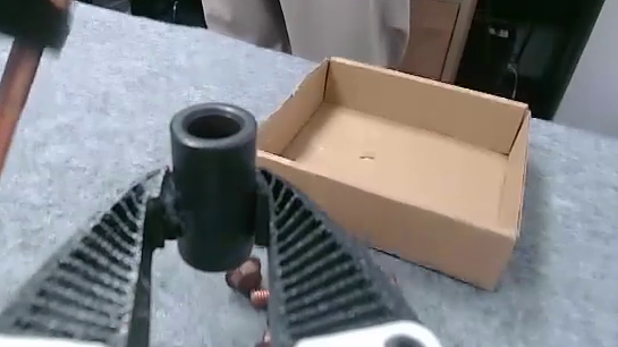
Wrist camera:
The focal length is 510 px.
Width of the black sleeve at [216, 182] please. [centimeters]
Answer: 2.3 centimeters
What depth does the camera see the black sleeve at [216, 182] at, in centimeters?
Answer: 11.4 centimeters
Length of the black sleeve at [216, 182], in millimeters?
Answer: 42 millimeters
